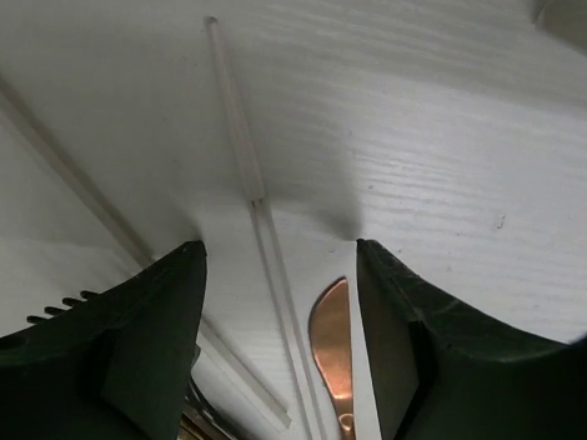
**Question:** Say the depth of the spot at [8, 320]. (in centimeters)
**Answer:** Estimated at 15.8 cm.

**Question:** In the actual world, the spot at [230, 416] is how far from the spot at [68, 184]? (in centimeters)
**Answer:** It's about 11.7 cm.

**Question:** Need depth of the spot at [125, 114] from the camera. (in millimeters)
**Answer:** Around 122 mm.

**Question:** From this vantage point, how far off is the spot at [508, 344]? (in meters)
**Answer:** About 0.069 m from the camera.

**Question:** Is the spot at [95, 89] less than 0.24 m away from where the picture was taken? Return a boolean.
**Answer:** True

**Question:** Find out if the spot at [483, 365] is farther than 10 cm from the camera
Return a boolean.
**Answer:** False

